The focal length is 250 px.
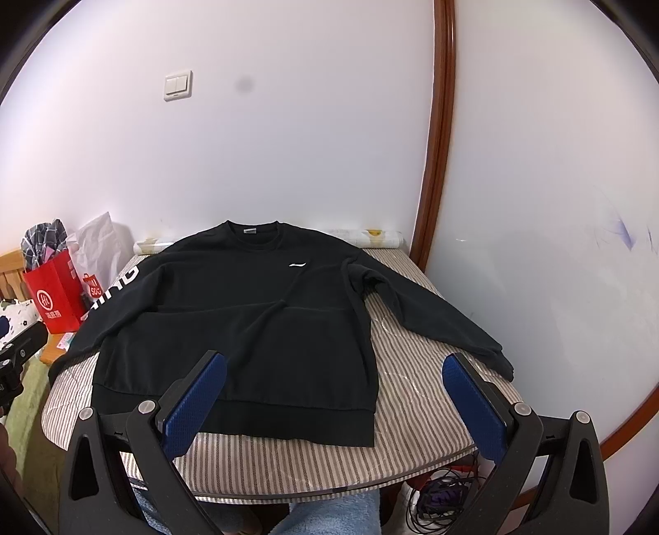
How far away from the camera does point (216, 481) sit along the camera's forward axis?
0.210 m

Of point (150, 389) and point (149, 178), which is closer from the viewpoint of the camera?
point (150, 389)

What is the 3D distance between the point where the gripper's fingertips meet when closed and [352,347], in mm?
307

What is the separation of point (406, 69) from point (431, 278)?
2.531 ft

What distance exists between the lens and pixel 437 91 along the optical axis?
669mm

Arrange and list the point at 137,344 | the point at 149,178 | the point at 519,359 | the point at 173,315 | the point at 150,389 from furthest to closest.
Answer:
1. the point at 149,178
2. the point at 519,359
3. the point at 173,315
4. the point at 137,344
5. the point at 150,389

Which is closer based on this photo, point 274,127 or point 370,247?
point 274,127

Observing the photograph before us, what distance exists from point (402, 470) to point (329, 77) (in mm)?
932

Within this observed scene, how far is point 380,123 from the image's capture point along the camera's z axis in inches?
28.13

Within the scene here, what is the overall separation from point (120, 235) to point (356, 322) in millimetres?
807

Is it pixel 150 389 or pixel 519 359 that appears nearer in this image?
pixel 150 389

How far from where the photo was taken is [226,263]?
2.103ft

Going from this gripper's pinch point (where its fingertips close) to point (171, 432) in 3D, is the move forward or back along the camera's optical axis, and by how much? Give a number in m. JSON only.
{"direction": "back", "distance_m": 0.072}

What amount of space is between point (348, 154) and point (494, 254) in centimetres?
53.2

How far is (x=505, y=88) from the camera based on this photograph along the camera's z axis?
45.3 cm

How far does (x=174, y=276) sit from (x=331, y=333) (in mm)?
419

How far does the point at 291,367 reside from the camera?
36.9 centimetres

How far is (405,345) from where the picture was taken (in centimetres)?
46.6

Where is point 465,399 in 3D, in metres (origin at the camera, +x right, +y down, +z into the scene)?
(0.052, 0.049, 0.084)

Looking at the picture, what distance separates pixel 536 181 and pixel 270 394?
719 mm

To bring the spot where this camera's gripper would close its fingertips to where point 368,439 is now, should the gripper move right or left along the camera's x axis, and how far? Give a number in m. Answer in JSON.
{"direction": "right", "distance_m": 0.043}

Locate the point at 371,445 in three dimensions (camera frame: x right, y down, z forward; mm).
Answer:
(48, 216, 276)

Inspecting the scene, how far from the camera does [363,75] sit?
62.4 centimetres

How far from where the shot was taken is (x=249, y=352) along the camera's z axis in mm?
379

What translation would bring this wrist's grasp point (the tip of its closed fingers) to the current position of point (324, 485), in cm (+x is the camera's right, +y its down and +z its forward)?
(-1.2, 21.0, 9.9)

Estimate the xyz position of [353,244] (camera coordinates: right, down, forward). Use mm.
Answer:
(64, -105, 831)

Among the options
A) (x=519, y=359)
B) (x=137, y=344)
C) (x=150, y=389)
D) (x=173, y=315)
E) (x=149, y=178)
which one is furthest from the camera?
(x=149, y=178)
